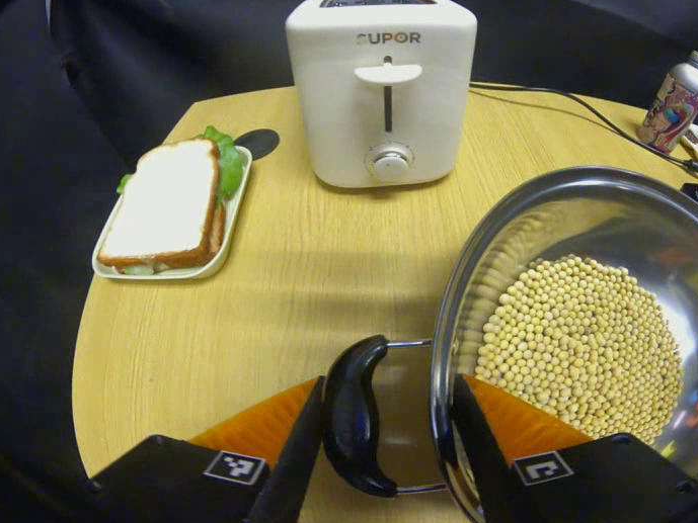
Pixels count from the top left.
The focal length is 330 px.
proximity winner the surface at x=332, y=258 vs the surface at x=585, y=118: The surface at x=332, y=258
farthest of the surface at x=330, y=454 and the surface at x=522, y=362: The surface at x=522, y=362
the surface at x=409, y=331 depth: 19.5cm
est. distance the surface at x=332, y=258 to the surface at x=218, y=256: 8.1cm
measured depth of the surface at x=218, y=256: 21.4cm
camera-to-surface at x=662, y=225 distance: 15.5cm
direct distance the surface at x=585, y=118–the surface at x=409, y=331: 39.1cm
